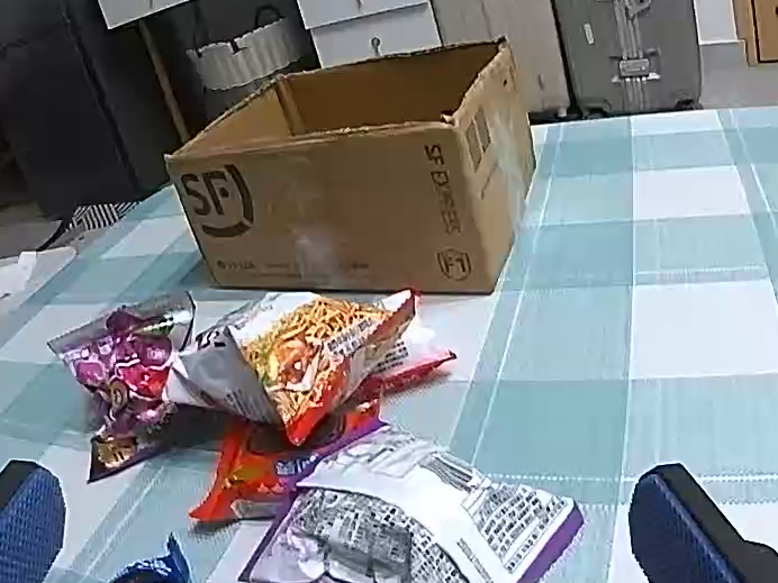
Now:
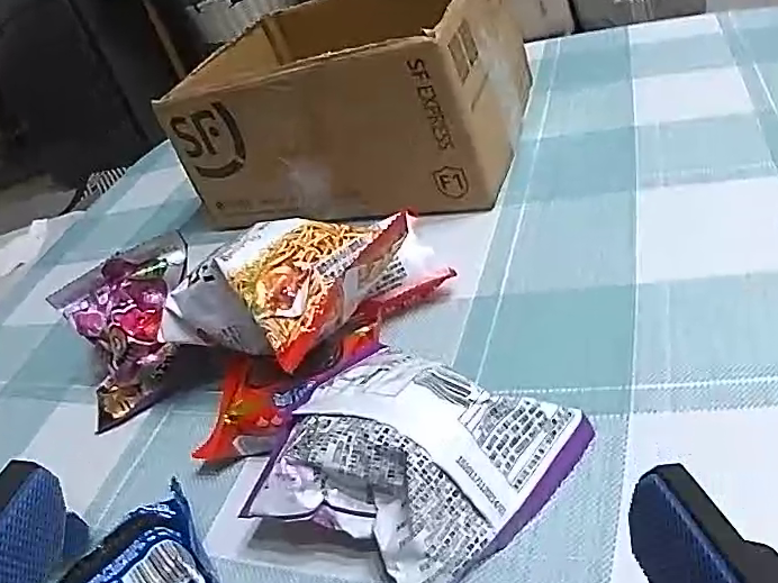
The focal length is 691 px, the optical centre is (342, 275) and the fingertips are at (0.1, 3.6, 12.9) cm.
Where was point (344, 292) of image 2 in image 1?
[351, 369]
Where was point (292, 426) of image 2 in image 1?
[296, 496]
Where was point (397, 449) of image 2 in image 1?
[402, 530]
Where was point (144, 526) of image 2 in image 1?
[142, 582]
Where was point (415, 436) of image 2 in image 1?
[420, 518]
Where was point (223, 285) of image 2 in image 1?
[233, 353]
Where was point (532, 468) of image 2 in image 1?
[525, 552]
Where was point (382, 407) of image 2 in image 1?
[388, 487]
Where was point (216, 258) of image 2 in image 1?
[228, 326]
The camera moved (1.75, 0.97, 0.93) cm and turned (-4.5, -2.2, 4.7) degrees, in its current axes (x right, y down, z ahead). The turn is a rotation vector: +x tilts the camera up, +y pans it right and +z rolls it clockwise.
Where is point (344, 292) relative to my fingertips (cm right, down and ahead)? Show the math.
In image 1: (351, 369)
Lens distortion: small
Corrected for the turn = (351, 369) rotated by (4.5, 2.2, -4.7) degrees = (383, 312)
Parallax in x = 383 − 344 = 39 px
Pixels from centre = 383 − 342 = 41 px
Depth = (focal length × move right − pixels from centre × move ahead) / parallax = (691 × 1.75 − 41 × 0.93) / 39 = (1209.25 − 38.13) / 39 = 1171.12 / 39 = 30.0 cm
Right of the camera = (x − centre x) × depth / focal length = (344 − 342) × 30.0 / 691 = 0.1 cm
Down from the camera = (y − centre y) × depth / focal length = (292 − 275) × 30.0 / 691 = 0.7 cm
From the fingertips = (right, down, depth) − fingertips = (0.1, 0.7, 30.0) − (0.1, 3.6, 12.9) = (0.0, -2.9, 17.1) cm
If I closed now, would that point be between the fingertips? no
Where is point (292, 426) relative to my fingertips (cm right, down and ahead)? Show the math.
In image 1: (296, 496)
Lens distortion: small
Corrected for the turn = (296, 496) rotated by (4.5, 2.2, -4.7) degrees = (339, 439)
Parallax in x = 339 − 292 = 47 px
Pixels from centre = 339 − 342 = -3 px
Depth = (focal length × move right − pixels from centre × move ahead) / parallax = (691 × 1.75 − (-3) × 0.93) / 47 = (1209.25 − (-2.79)) / 47 = 1212.04 / 47 = 25.8 cm
Right of the camera = (x − centre x) × depth / focal length = (292 − 342) × 25.8 / 691 = -1.9 cm
Down from the camera = (y − centre y) × depth / focal length = (426 − 275) × 25.8 / 691 = 5.6 cm
From the fingertips = (right, down, depth) − fingertips = (-1.9, 5.6, 25.8) − (0.1, 3.6, 12.9) = (-2.0, 2.0, 12.9) cm
If I closed now, would that point be between the fingertips? no
